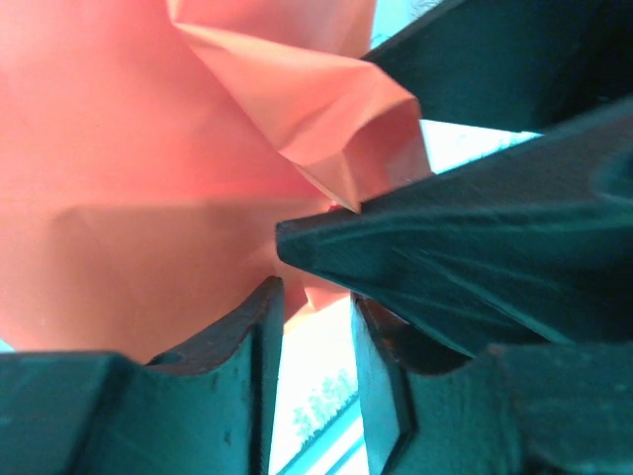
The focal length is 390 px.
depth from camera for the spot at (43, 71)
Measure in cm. 10.5
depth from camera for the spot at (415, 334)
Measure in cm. 9.0
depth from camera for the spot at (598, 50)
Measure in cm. 11.4
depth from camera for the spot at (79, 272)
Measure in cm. 12.0
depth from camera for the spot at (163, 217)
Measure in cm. 12.6
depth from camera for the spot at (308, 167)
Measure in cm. 9.0
